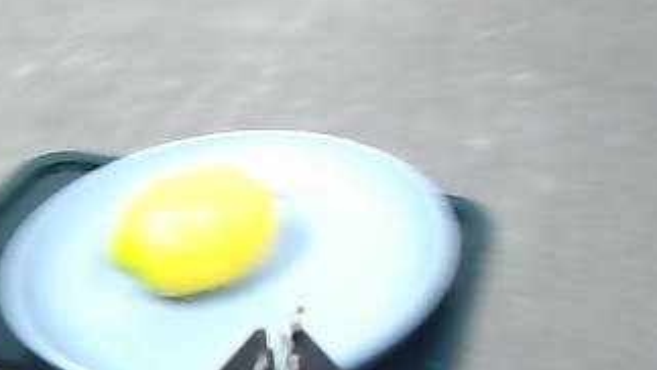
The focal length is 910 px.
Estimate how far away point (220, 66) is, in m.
0.63
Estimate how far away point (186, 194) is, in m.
0.39
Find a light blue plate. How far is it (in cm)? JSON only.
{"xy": [365, 259], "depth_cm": 42.0}
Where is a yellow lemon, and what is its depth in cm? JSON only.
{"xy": [196, 228], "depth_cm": 38.0}
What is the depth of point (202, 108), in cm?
58.1
